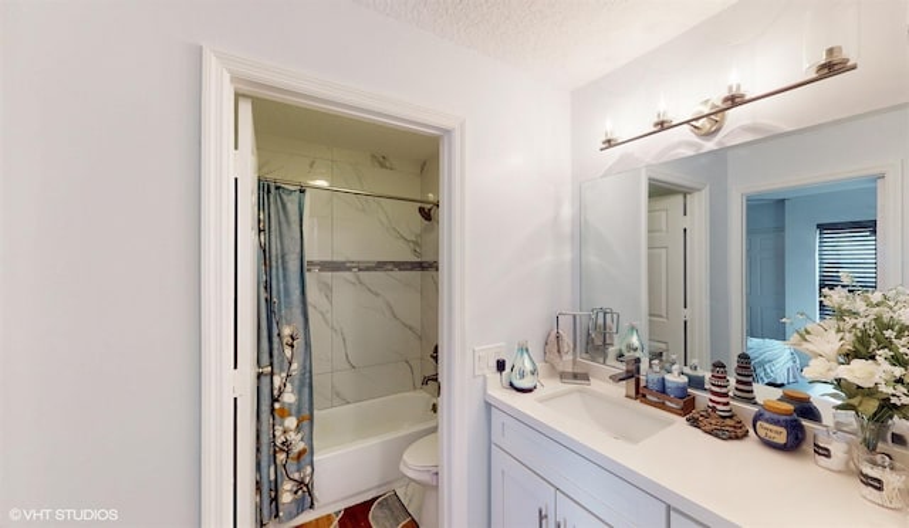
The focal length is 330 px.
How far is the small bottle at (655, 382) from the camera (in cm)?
130.8
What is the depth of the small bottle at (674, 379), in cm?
124.1
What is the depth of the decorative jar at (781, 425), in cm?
96.2
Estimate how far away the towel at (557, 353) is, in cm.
160.3
